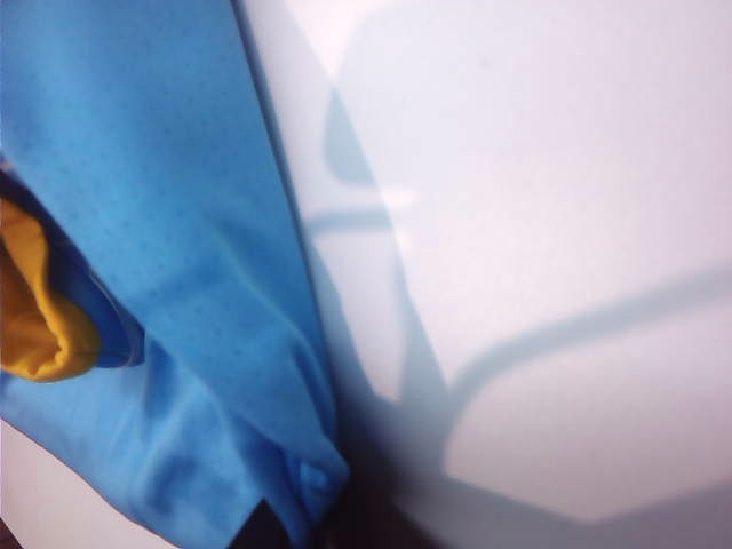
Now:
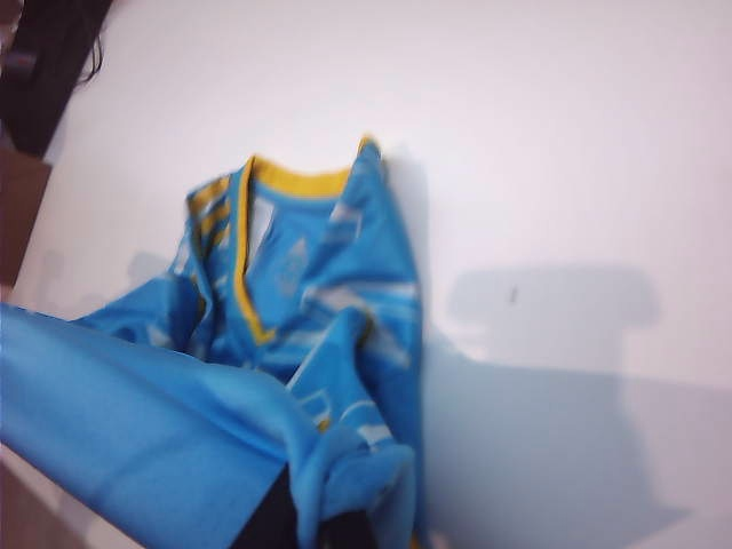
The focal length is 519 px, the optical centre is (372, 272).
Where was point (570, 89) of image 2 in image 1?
out of view
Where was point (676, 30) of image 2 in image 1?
out of view
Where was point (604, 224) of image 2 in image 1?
out of view
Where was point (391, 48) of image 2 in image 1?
out of view
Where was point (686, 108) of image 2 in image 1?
out of view
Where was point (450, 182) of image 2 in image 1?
out of view
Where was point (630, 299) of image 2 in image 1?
out of view
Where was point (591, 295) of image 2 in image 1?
out of view
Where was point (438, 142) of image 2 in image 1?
out of view
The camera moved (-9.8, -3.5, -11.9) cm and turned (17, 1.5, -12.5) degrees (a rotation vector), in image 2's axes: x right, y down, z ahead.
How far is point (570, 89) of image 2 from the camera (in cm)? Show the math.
In image 1: out of view, so can't triangulate
Estimated depth ≈ 25.1 cm
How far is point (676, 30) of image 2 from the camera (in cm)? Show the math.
In image 1: out of view, so can't triangulate
Estimated depth ≈ 23.0 cm
